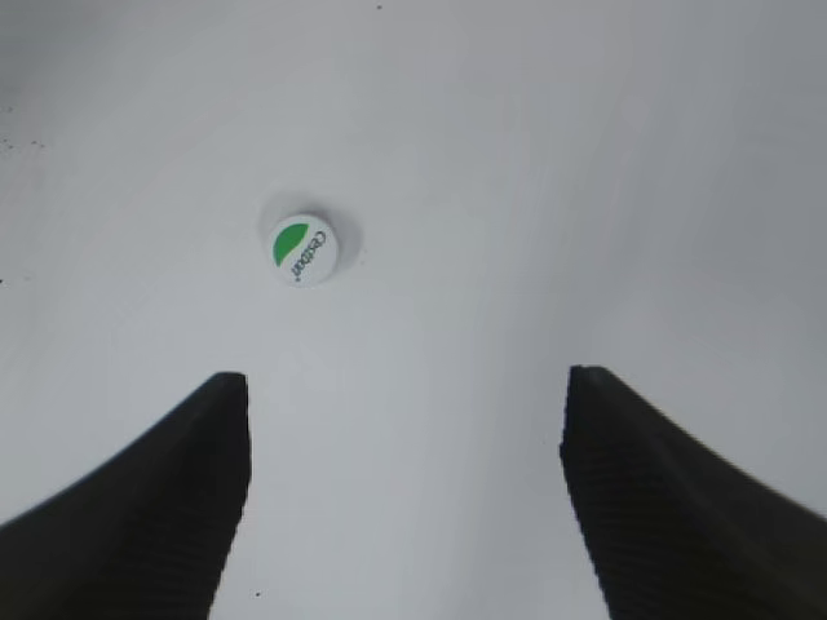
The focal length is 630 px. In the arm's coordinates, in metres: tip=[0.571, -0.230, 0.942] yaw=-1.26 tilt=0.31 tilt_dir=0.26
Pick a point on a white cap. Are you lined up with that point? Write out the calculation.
White cap: pixel (303, 242)
Going straight down, the gripper lands at: (398, 303)
Offset right in the image ~ -0.040 m
Offset up in the image ~ 0.027 m
Image right, in the arm's axes = (cos(yaw), sin(yaw)) = (cos(-1.26), sin(-1.26)) = (0.306, -0.952)
Image up, in the arm's axes = (-sin(yaw), cos(yaw)) = (0.952, 0.306)
Move = offset right * image right + offset up * image up = -0.040 * (0.306, -0.952) + 0.027 * (0.952, 0.306) = (0.013, 0.046) m
Goal = tip + move = (0.571, -0.230) + (0.013, 0.046) = (0.584, -0.184) m
Distance to move = sqrt(0.013**2 + 0.046**2) = 0.048 m
Lined up (within 0.02 m)? 0.048 >= 0.02, so no
